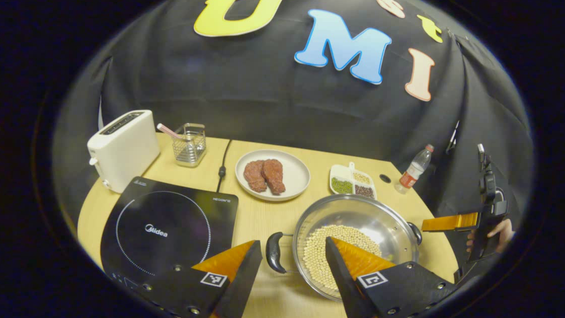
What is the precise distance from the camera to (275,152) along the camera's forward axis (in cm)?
53.6

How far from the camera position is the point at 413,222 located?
370mm

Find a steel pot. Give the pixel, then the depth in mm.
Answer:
[375, 219], 317 mm

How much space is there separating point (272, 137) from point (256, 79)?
0.27 meters

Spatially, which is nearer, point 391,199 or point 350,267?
point 350,267

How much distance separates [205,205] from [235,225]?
7.4 centimetres

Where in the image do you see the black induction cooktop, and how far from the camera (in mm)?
[168,230], 210 mm

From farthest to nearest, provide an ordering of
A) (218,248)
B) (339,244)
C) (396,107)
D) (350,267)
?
(396,107) > (218,248) > (339,244) > (350,267)

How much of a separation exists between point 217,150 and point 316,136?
395 mm

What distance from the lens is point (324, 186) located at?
0.47 m

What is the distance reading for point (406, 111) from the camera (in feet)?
1.89

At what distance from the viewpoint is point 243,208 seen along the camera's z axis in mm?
356

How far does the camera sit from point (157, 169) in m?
0.39

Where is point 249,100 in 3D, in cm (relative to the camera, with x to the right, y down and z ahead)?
(-12.0, -23.6, 53.5)

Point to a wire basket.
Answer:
[189,144]

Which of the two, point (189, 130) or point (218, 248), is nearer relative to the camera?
point (218, 248)

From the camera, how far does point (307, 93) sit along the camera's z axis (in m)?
0.53

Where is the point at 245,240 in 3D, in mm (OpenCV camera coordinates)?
(-79, 187, 282)

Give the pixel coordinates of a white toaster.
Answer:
(123, 149)

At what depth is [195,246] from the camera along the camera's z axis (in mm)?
203

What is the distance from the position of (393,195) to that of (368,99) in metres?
0.45
